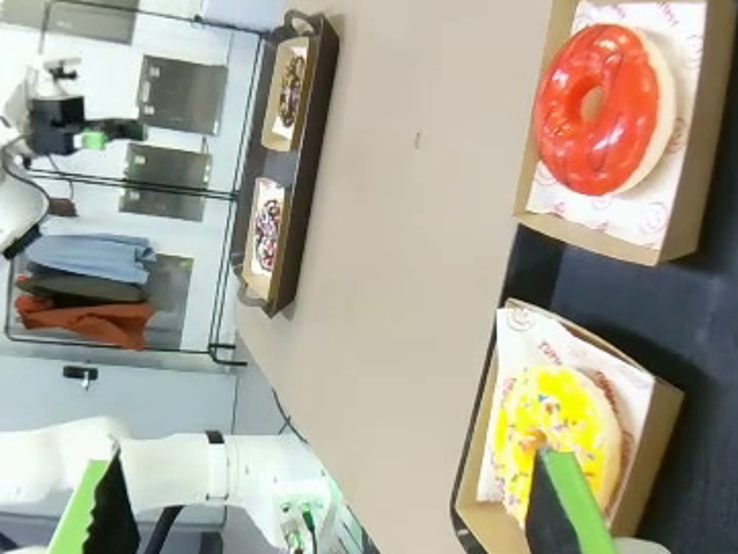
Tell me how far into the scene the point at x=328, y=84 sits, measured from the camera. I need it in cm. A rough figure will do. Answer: I'd say 87 cm.
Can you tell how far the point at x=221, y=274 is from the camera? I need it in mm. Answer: Roughly 4431 mm from the viewpoint.
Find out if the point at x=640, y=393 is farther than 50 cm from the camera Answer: no
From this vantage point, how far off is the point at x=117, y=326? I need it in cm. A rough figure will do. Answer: Approximately 414 cm.
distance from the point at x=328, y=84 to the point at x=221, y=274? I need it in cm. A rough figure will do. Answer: That's roughly 367 cm.
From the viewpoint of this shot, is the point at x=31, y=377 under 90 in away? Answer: no
